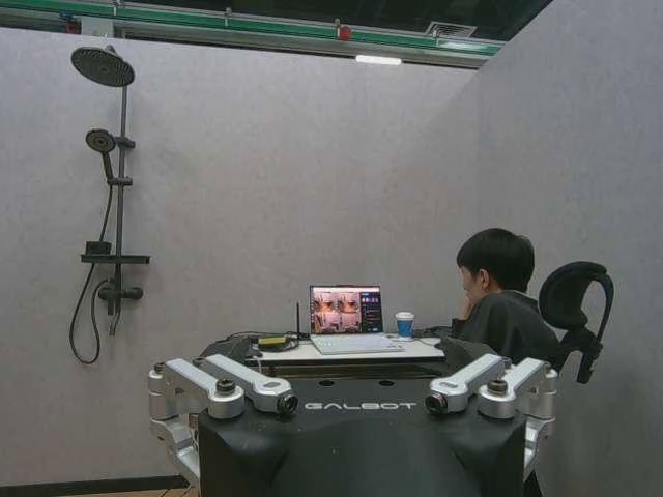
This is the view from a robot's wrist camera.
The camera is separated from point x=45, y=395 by 1.85 m.
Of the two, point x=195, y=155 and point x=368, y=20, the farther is point x=368, y=20.
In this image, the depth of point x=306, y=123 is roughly 2.06 m.
